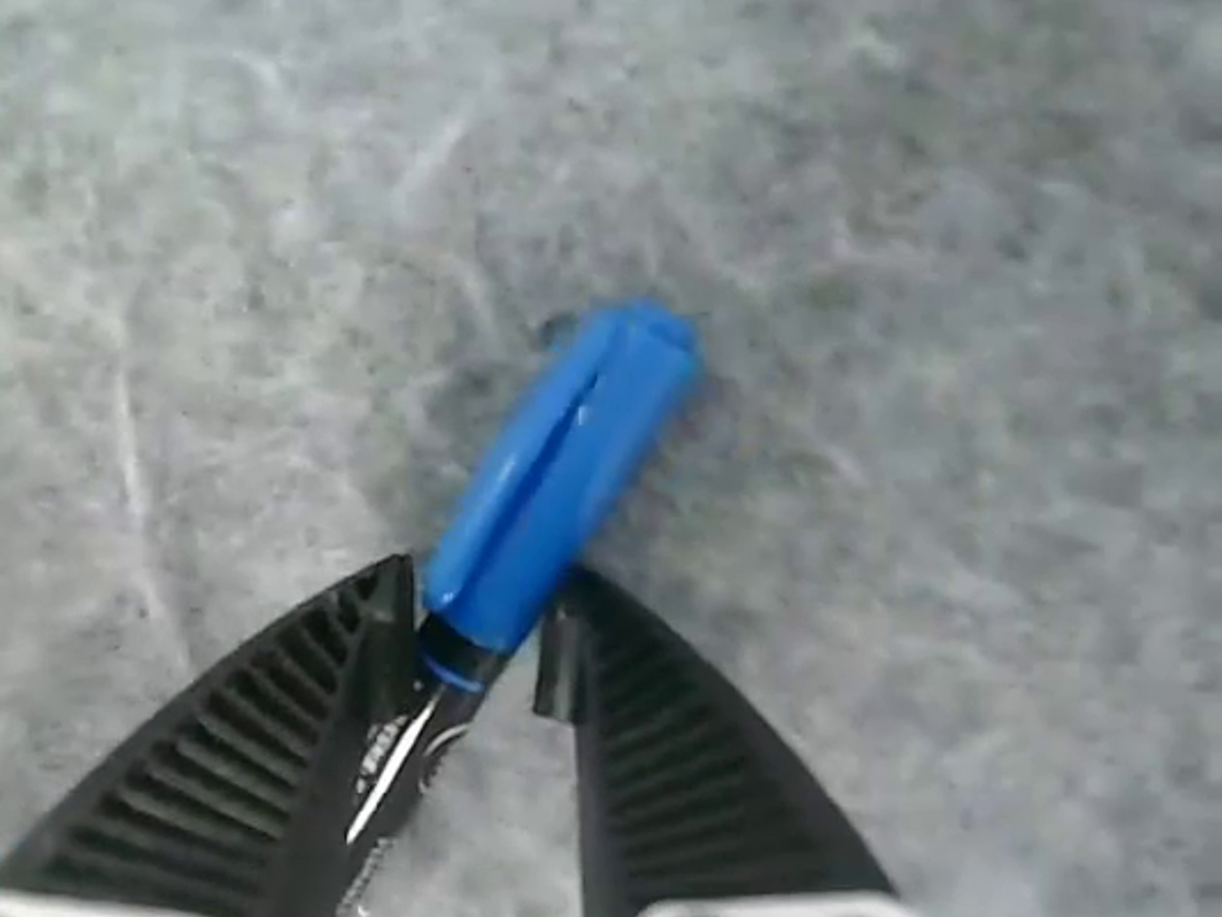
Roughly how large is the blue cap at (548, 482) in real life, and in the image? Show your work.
Real size ≈ 4.3 cm
Endpoints: (453, 627), (663, 308)
Apparent size = sqrt((663 - 453)^2 + (627 - 308)^2) = 382 px
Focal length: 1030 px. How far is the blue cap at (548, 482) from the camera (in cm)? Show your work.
Distance from the camera = focal length * real size / apparent size = 1030 * 4.3 / 382 = 11.6 cm
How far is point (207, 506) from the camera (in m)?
0.125
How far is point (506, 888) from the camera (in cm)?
12.8
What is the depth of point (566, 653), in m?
0.113
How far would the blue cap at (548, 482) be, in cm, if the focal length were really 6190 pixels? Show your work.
Distance from the camera = focal length * real size / apparent size = 6190 * 4.3 / 382 = 69.7 cm
